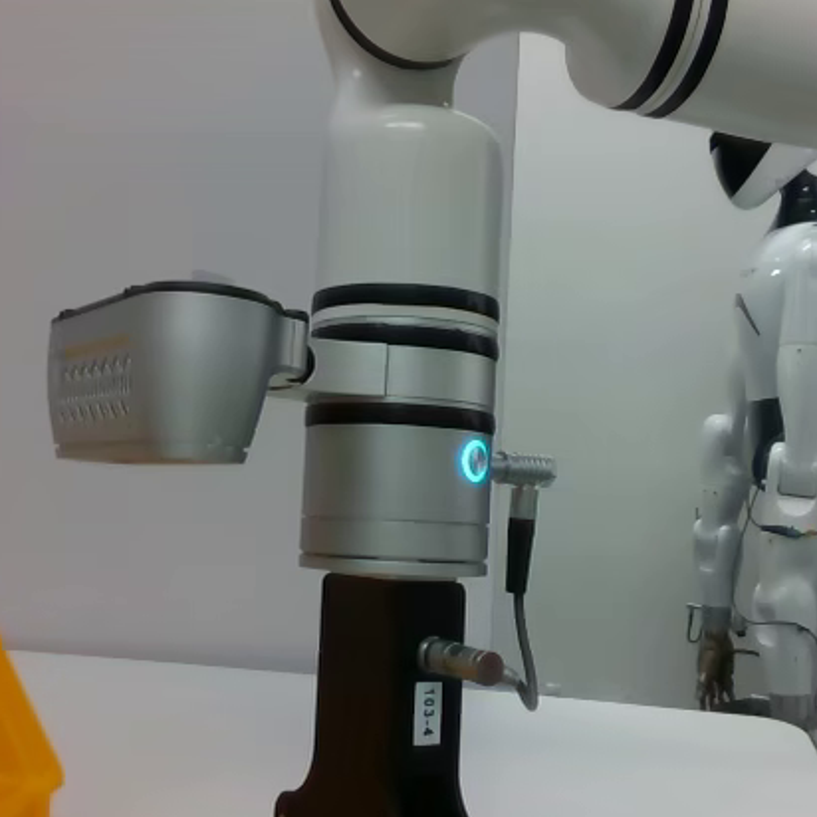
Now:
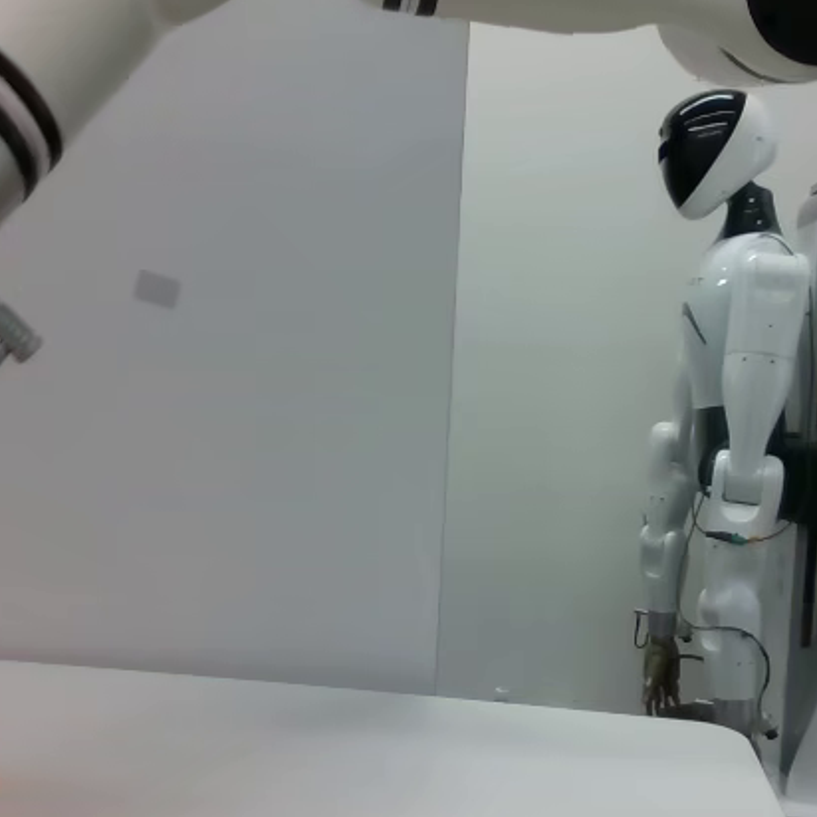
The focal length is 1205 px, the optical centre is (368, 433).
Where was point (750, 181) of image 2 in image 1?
[804, 170]
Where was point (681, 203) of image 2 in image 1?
[733, 192]
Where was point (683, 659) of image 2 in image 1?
[737, 654]
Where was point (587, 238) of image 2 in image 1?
[637, 230]
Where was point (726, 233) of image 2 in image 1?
[780, 222]
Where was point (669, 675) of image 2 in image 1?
[723, 670]
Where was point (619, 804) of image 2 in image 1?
[678, 798]
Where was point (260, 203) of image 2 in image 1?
[312, 200]
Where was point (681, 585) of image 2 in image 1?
[735, 580]
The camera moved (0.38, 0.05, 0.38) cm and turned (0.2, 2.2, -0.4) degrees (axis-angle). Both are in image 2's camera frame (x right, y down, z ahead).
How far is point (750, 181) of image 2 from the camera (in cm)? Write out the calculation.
Same point in image 1: (804, 170)
Lens distortion: small
With the camera's turn undone = (804, 170) rotated by (-0.2, -2.2, 0.4) degrees = (754, 181)
Disparity in x = 754 − 750 = 4 px, too small to triangulate
Depth ≈ 202.8 cm
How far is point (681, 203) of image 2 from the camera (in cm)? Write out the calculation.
Same point in image 1: (733, 192)
Lens distortion: small
With the camera's turn undone = (733, 192) rotated by (-0.2, -2.2, 0.4) degrees = (684, 201)
Disparity in x = 684 − 681 = 3 px, too small to triangulate
Depth ≈ 207.1 cm
